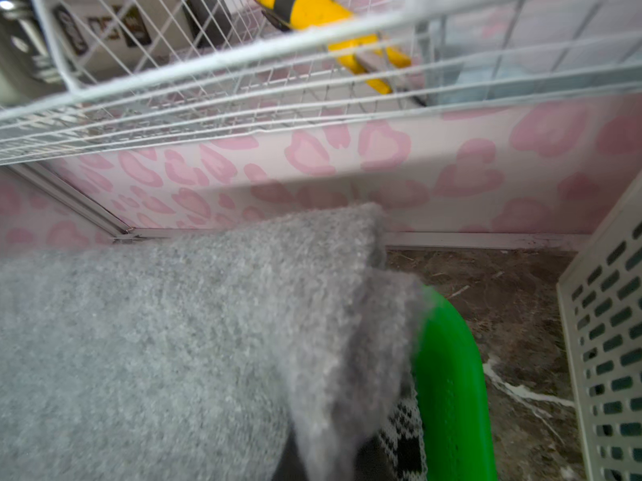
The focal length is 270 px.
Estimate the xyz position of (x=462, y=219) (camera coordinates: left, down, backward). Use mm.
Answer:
(-178, -25, -336)

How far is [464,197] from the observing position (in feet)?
1.017

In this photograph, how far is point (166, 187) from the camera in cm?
46.6

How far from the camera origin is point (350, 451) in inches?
2.63

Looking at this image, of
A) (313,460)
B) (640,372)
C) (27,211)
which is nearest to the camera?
(313,460)

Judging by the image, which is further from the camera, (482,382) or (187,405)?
(482,382)

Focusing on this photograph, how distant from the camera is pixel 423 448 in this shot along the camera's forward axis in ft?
0.644

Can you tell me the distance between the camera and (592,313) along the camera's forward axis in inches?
8.20

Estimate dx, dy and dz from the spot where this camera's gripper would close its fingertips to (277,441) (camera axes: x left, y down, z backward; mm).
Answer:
(20, 27, -17)

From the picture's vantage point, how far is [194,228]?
0.562 metres

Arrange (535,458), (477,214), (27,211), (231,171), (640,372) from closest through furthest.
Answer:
1. (640,372)
2. (535,458)
3. (477,214)
4. (231,171)
5. (27,211)

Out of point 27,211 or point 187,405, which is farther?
point 27,211

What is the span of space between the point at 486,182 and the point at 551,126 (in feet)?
0.231

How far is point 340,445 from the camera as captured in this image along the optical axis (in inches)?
2.67

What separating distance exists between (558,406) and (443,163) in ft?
0.747

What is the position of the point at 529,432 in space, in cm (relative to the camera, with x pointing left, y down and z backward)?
(-17.7, 15.2, -22.5)

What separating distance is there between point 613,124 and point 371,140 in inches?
7.68

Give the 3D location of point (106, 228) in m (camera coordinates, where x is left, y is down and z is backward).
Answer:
(0.490, -0.026, -0.623)

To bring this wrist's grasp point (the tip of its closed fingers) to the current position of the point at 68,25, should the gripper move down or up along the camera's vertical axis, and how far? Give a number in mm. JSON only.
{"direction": "up", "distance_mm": 119}

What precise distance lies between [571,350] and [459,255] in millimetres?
128

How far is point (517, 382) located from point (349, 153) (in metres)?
0.269

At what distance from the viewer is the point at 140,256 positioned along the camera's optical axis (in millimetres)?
144

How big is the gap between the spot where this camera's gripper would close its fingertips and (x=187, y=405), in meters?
0.074

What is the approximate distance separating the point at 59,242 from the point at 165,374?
0.645m

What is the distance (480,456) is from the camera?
0.514 ft

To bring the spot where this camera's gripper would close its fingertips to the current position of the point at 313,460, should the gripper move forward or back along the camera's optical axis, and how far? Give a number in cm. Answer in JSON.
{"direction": "back", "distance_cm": 3.0}
